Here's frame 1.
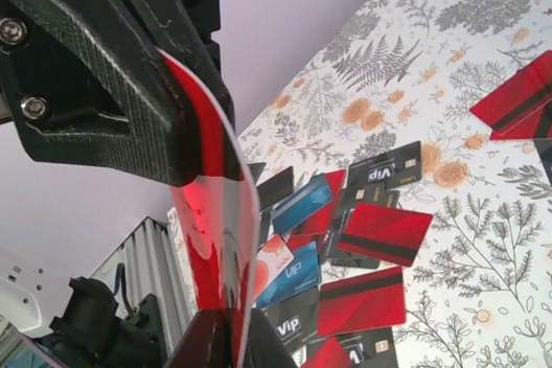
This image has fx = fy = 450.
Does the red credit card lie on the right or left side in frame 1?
Right.

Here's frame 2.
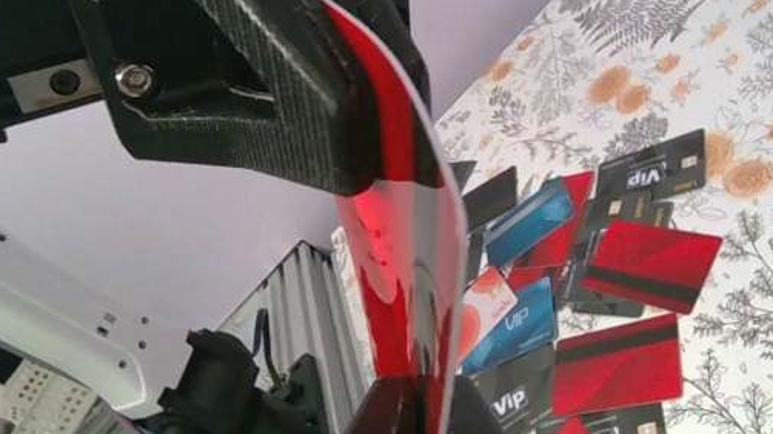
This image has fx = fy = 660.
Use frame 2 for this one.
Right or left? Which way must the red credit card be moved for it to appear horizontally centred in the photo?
Left.

